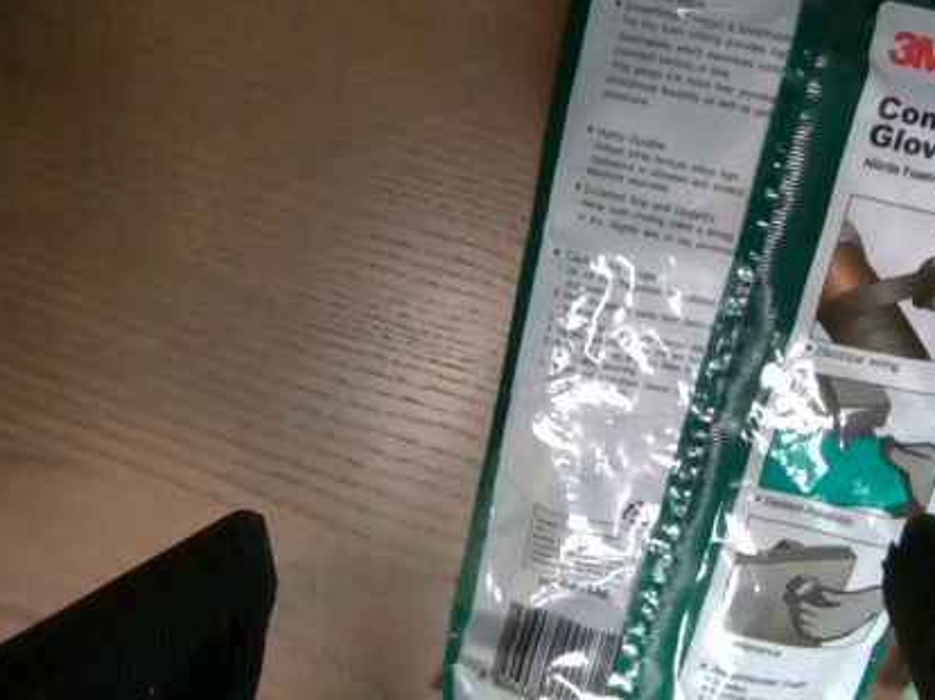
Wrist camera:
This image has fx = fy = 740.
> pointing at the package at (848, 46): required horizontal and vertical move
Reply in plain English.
Correction is 6.7cm right and 4.8cm up.
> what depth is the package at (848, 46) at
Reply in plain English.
Around 17.7cm.
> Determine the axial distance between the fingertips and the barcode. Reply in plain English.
Estimated 8.5cm.
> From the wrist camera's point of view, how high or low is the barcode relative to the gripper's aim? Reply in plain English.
Target offset 12.9cm down.
